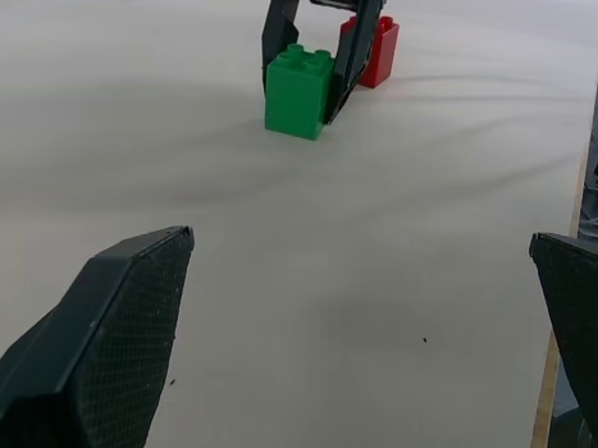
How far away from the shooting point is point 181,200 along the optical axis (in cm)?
23.4

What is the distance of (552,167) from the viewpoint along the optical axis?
0.909 ft

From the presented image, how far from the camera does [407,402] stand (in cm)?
15.5

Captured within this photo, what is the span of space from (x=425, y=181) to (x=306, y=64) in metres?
0.090

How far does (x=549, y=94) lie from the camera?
357mm

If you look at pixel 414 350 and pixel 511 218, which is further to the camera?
pixel 511 218

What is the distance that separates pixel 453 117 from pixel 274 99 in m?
0.119

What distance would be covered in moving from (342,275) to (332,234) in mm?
26

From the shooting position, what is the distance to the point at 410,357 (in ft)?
0.551

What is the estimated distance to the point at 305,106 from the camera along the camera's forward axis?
10.87 inches

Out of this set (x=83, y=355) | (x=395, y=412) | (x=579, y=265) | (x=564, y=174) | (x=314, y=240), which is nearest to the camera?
(x=83, y=355)

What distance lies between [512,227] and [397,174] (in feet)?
0.208

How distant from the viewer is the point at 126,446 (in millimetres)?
71

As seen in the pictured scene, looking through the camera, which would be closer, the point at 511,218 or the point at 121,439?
the point at 121,439

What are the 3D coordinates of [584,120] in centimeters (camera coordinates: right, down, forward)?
(19.3, -7.0, 32.6)

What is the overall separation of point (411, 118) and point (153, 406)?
267mm

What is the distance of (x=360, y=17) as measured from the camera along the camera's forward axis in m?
0.282

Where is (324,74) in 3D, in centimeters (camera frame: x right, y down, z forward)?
(1.4, -8.1, 27.0)

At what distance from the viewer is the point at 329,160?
0.876 ft

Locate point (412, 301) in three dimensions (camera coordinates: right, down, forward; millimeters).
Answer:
(43, 29, 188)

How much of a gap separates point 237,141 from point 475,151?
0.444 ft

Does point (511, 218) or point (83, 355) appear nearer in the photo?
point (83, 355)

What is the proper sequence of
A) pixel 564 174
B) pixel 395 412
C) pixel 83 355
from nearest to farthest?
pixel 83 355 < pixel 395 412 < pixel 564 174
